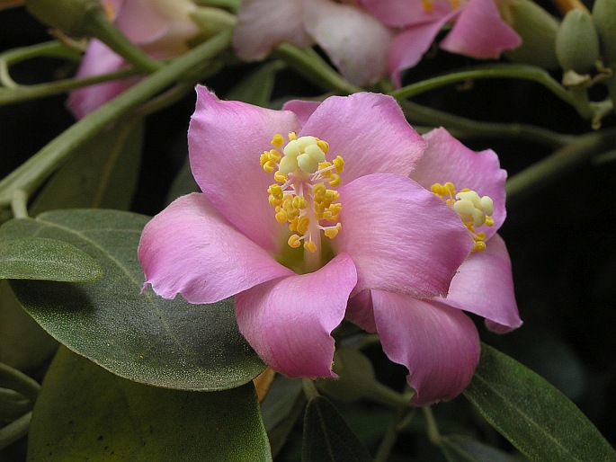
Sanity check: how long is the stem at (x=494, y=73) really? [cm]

4.8 cm.

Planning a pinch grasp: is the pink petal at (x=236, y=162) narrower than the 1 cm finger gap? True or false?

False.

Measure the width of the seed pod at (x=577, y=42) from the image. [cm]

1.0 cm.

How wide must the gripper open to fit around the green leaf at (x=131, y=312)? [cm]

2.9 cm.

